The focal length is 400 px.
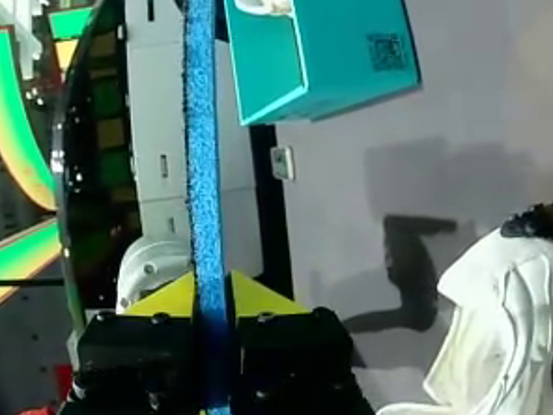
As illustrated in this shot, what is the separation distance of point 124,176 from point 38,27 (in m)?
4.938

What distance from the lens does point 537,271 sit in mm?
215

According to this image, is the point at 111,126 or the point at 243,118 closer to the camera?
the point at 243,118

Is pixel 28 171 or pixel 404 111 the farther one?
pixel 28 171

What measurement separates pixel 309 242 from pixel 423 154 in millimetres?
488

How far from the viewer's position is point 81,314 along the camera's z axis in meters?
2.675

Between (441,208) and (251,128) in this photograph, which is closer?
(441,208)

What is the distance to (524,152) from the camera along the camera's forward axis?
28.6 centimetres

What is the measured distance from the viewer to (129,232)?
268.3 cm

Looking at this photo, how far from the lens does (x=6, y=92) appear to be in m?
5.077

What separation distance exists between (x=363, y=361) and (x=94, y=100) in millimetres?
2556

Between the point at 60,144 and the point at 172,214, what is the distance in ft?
3.077

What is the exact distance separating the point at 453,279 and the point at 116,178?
8.863 feet

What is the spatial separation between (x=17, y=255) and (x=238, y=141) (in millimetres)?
5335

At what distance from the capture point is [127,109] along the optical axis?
8.210ft

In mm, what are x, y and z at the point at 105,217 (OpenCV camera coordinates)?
(-1204, 102, 2641)

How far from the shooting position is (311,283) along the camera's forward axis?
0.932 m

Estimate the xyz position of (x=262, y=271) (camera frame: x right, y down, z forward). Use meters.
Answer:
(-0.096, 0.481, 2.931)

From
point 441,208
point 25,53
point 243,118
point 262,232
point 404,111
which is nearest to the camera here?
point 441,208

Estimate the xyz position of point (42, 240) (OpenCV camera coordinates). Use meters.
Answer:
(-4.030, 0.728, 6.067)

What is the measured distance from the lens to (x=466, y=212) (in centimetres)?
37.8

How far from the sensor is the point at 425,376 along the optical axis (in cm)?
48.0

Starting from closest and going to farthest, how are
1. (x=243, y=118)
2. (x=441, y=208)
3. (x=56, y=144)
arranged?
1. (x=441, y=208)
2. (x=243, y=118)
3. (x=56, y=144)
